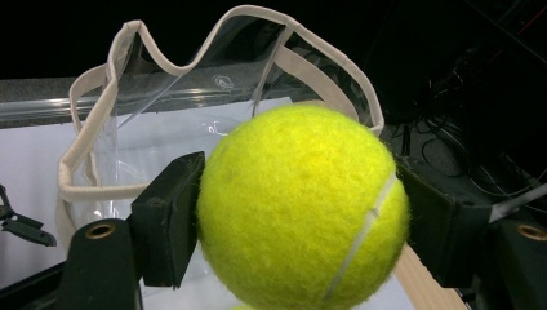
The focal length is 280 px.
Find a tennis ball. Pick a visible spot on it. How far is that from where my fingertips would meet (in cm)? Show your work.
Where the fingertips would meet: at (295, 170), depth ≈ 11.2 cm
Tennis ball: at (302, 202), depth ≈ 6.7 cm
Forward = object depth − fingertip depth = 6.7 − 11.2 = -4.5 cm
Right of the fingertips ≈ -0.2 cm
Down from the fingertips ≈ 0.5 cm
Total distance = √(forward² + right² + down²) = √((-4.5)² + (-0.2)² + 0.5²) = 4.5 cm
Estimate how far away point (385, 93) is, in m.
1.590
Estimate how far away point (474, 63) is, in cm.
154.3
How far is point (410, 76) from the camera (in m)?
1.448
